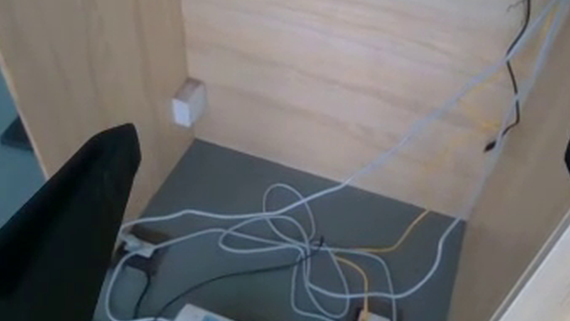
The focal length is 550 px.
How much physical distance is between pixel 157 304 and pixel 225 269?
0.15 meters

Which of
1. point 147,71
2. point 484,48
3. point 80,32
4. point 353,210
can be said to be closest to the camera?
point 80,32

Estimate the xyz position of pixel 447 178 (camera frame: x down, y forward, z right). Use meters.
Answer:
(0.042, 1.237, 0.367)

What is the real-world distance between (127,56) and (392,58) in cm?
48.9

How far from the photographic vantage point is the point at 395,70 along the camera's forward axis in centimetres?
108.4

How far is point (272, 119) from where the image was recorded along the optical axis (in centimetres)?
129.4

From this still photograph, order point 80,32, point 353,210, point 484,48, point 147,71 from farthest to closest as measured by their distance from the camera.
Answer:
point 353,210
point 147,71
point 484,48
point 80,32

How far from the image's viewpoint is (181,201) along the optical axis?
1323mm

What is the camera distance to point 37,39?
797mm

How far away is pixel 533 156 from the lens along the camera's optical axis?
820 millimetres

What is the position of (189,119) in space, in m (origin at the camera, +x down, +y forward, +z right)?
(-0.090, 1.270, -0.209)

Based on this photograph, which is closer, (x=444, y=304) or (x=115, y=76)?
(x=115, y=76)

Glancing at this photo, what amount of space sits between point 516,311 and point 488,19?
491 millimetres

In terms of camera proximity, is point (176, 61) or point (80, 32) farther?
point (176, 61)

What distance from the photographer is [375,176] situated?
131.2 centimetres

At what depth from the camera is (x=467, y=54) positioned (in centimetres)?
100.3

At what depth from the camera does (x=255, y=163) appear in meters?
1.40

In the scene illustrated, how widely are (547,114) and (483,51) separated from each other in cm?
21.2

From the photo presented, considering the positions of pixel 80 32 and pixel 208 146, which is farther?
pixel 208 146

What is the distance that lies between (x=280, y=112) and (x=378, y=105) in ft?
0.76

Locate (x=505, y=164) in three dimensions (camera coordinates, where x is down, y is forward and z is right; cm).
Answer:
(0.9, 102.1, 41.2)

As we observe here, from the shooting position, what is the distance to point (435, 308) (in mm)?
1169

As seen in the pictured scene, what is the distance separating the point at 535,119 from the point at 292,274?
23.54 inches
